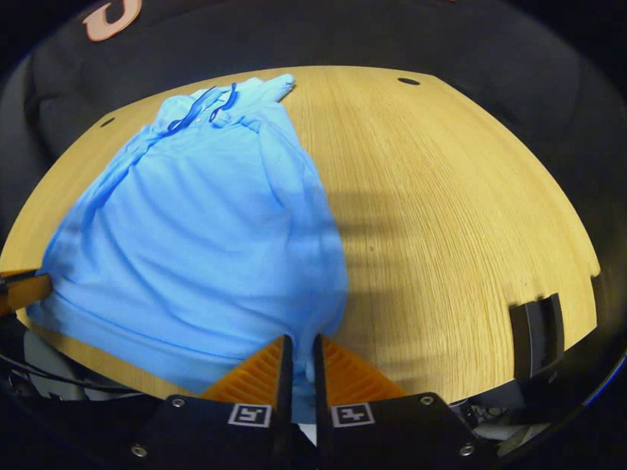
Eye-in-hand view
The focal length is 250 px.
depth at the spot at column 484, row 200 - 20 cm
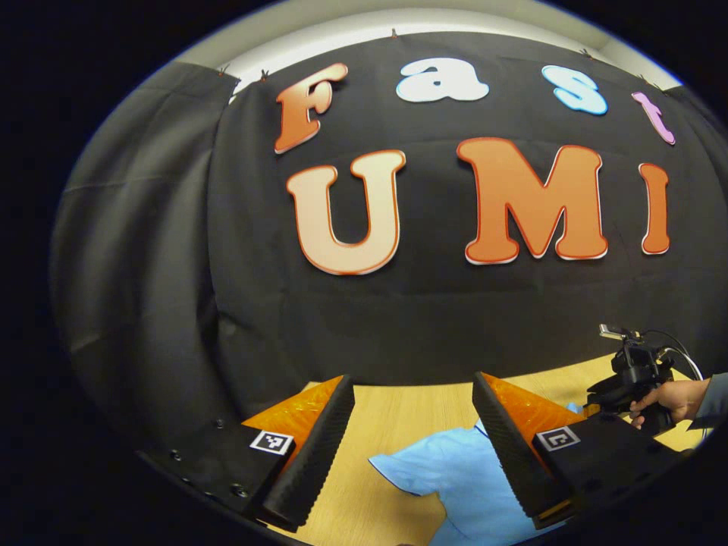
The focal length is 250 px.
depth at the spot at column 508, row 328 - 49 cm
